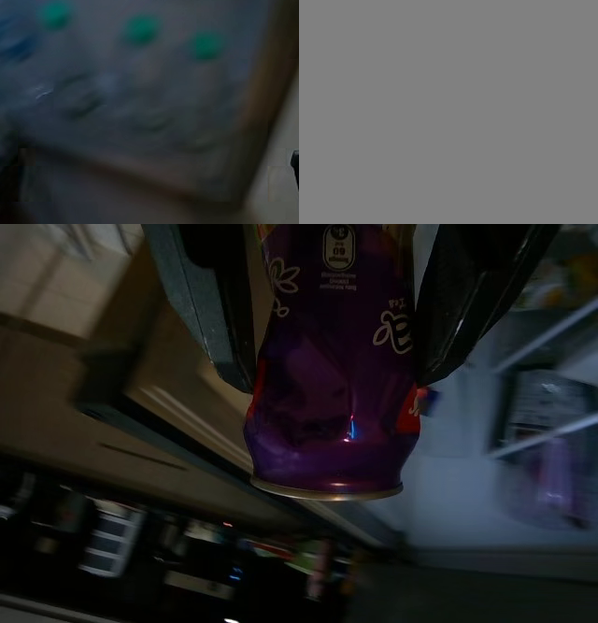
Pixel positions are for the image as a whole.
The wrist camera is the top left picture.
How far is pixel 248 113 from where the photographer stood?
0.485m

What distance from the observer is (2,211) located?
0.319ft

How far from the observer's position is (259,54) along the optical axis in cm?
41.2

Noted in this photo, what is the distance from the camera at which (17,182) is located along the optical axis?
11.0 cm

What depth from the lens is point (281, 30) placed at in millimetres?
387

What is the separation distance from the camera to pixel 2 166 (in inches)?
4.07

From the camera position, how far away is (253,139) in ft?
1.763

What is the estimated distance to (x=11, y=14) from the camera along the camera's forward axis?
1.498ft

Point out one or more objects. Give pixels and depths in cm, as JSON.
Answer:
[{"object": "green-capped bottles", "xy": [136, 30], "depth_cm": 42.1}]
